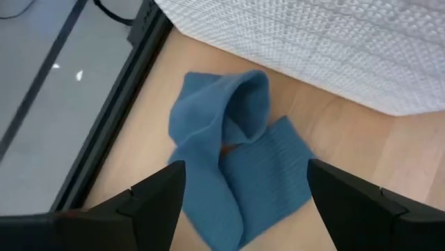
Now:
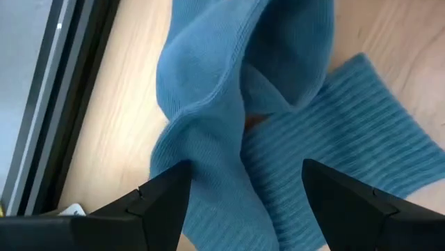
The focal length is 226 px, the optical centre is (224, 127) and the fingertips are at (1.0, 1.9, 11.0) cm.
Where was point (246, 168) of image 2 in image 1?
[223, 174]
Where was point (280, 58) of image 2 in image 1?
[243, 114]
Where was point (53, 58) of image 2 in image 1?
[105, 102]
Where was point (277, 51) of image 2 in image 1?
[241, 110]
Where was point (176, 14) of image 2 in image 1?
[187, 88]
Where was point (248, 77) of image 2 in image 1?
[226, 121]
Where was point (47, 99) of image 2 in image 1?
[100, 119]
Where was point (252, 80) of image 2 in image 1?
[227, 123]
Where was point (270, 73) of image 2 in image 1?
[238, 123]
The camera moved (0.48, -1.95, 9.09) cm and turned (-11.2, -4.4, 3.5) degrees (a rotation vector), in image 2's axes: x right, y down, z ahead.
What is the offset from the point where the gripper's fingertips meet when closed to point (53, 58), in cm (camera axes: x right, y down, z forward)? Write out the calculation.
Match in image 1: (105, 102)
Lens distortion: small
Corrected for the turn = (105, 102) rotated by (11.2, 4.4, -3.5) degrees = (120, 64)
Parallax in x = 120 - 53 = 67 px
Pixels from centre = 120 - 224 = -104 px
Depth = (focal length × move right - pixels from centre × move ahead) / parallax = (226 × 0.48 - (-104) × 9.09) / 67 = (108.48 - (-945.36)) / 67 = 1053.84 / 67 = 15.7 cm
Right of the camera ≈ -12.1 cm
Down from the camera ≈ -4.9 cm
Offset = (right, down, depth) - fingertips = (-12.1, -4.9, 15.7) - (1.0, 1.9, 11.0) = (-13.1, -6.8, 4.7) cm
Between the fingers? no
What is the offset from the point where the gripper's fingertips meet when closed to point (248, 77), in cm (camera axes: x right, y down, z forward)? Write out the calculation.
Match in image 1: (226, 121)
Lens distortion: small
Corrected for the turn = (226, 121) rotated by (11.2, 4.4, -3.5) degrees = (242, 75)
Parallax in x = 242 - 248 = -6 px, too small to triangulate
Depth by eye ≈ 10.5 cm
Right of the camera = (x - centre x) × depth / focal length = (248 - 224) × 10.5 / 226 = 1.1 cm
Down from the camera = (y - centre y) × depth / focal length = (77 - 127) × 10.5 / 226 = -2.3 cm
Offset = (right, down, depth) - fingertips = (1.1, -2.3, 10.5) - (1.0, 1.9, 11.0) = (0.1, -4.2, -0.5) cm
Between the fingers? no
